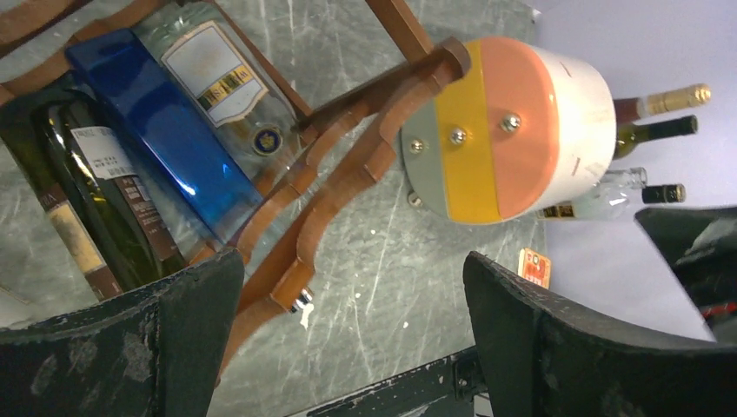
Distance, the cream drum at pixel 513,130 to the wine bottle at pixel 96,200 in inches? A rough figure will do.
=> 16 inches
So how far away from us is the point at 715,199 in this picture in inches? A rough figure will do.
=> 26 inches
Camera-to-cream drum at pixel 513,130 range in inches? A rough figure will do.
=> 17 inches
